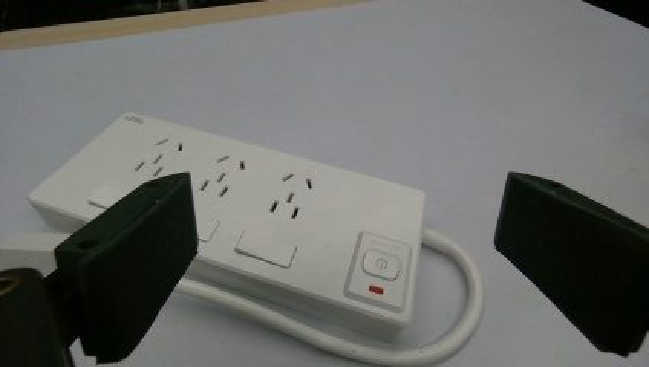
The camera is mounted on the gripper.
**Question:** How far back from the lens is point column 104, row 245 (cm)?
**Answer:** 6.2 cm.

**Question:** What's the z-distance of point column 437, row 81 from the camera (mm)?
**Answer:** 329 mm.

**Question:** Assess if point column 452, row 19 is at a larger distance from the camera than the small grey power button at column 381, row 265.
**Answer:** Yep.

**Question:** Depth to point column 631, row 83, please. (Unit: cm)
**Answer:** 35.7 cm.

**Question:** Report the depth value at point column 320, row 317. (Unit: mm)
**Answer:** 167 mm.

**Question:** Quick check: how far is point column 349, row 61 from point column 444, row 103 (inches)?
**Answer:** 4.1 in.

